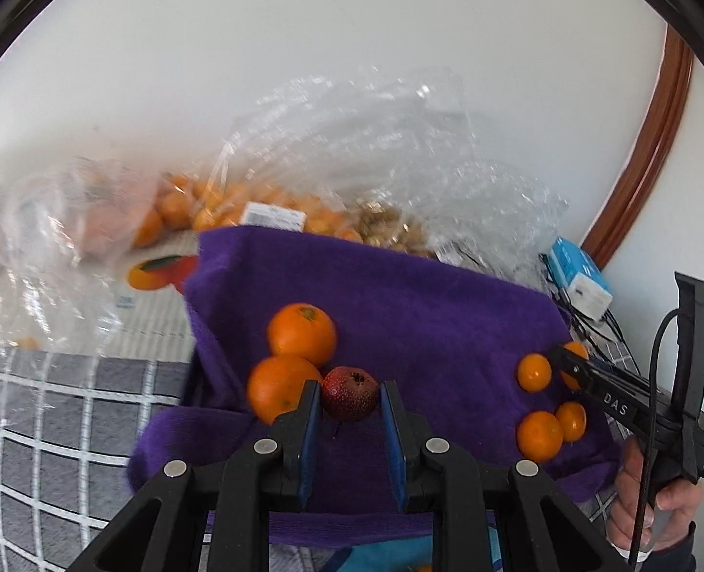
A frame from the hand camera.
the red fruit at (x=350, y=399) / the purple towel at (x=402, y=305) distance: 15.3 cm
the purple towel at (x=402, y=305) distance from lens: 25.2 cm
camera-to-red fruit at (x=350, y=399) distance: 10.7 cm
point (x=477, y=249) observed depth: 29.8 cm
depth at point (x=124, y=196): 19.2 cm
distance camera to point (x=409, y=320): 24.1 cm
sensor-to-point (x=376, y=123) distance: 27.5 cm
